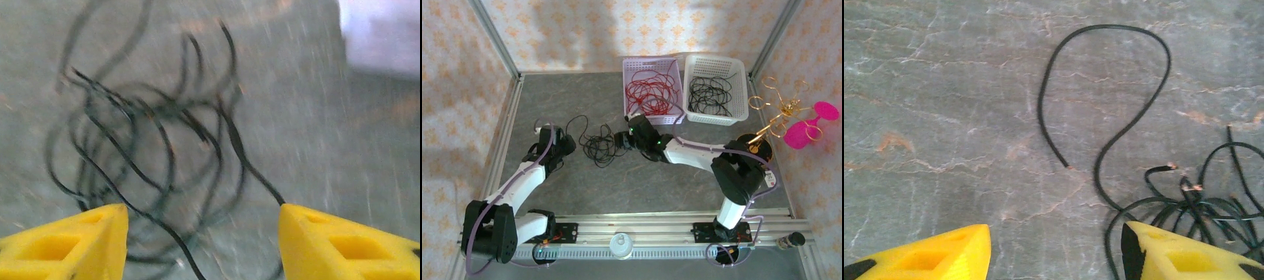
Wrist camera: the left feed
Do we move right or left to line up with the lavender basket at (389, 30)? right
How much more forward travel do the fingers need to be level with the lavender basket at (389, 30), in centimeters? 6.6
